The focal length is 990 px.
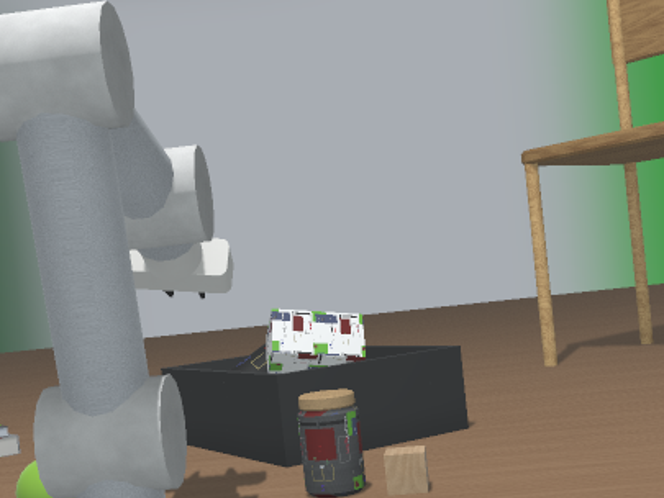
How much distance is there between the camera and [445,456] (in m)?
1.227

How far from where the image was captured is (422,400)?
137.8 centimetres

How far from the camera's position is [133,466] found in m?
0.784

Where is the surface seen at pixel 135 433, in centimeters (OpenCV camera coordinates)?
(-15.7, 14.7, 78.2)

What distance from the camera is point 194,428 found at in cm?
150.6

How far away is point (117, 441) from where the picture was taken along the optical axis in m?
0.781

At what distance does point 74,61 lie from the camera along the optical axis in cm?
74.0

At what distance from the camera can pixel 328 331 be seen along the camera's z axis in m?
1.403

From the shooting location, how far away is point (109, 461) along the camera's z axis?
78.4cm

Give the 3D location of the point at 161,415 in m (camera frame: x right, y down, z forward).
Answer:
(-0.137, 0.134, 0.789)

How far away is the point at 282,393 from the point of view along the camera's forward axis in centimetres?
126.5
